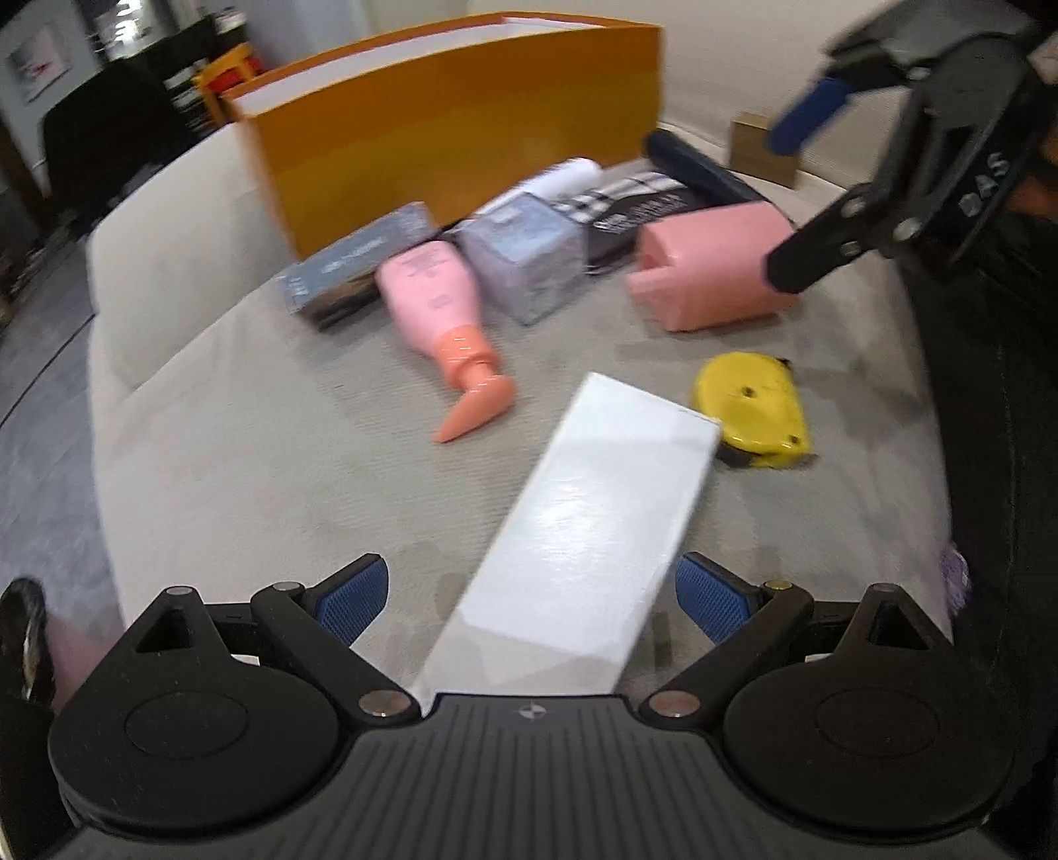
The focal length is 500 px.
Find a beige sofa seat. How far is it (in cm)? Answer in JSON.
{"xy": [265, 450], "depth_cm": 23.9}
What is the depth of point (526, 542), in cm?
16.6
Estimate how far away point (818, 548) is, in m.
0.18
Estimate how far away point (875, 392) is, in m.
0.21
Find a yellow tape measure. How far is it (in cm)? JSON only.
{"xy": [754, 411], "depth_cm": 19.9}
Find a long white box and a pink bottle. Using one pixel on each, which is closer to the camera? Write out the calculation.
Long white box: at (582, 536), depth ≈ 16.5 cm
Pink bottle: at (444, 311), depth ≈ 22.5 cm
Compare the depths: 16.5 < 22.5
Answer: long white box
